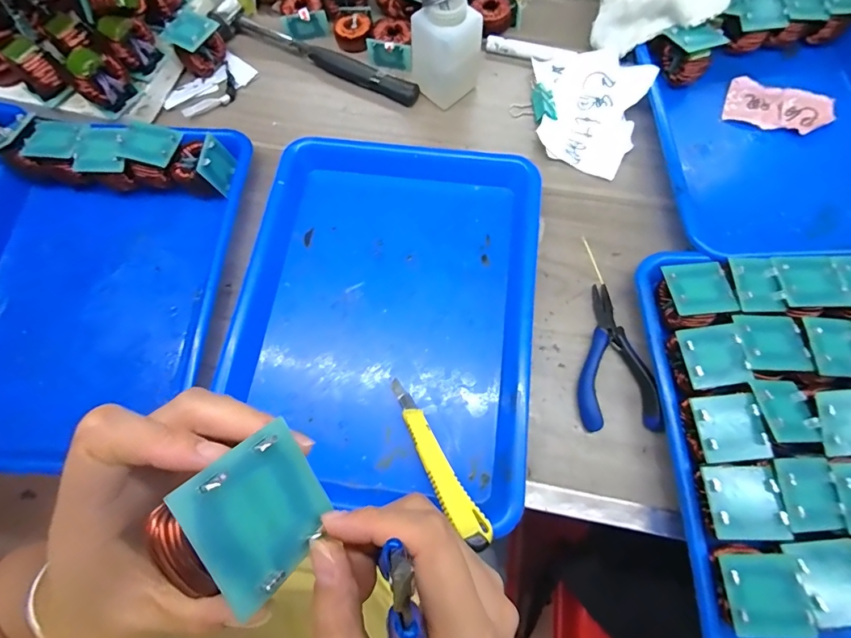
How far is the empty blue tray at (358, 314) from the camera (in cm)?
37.1
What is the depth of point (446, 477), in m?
0.314
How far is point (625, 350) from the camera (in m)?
0.339
